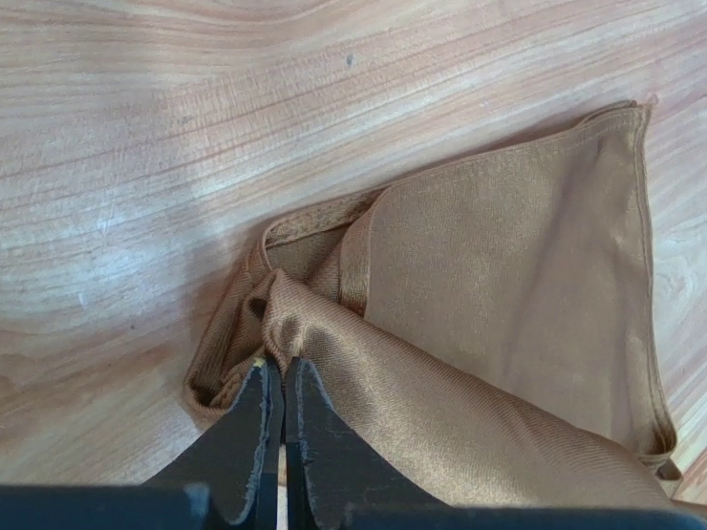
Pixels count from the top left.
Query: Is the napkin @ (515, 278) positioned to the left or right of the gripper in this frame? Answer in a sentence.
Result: Aligning the TCP with the napkin @ (515, 278) requires a shift to the right.
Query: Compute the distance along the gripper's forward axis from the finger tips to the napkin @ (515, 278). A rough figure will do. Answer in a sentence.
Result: The approach depth from the fingertips to the napkin @ (515, 278) is about 7 cm.
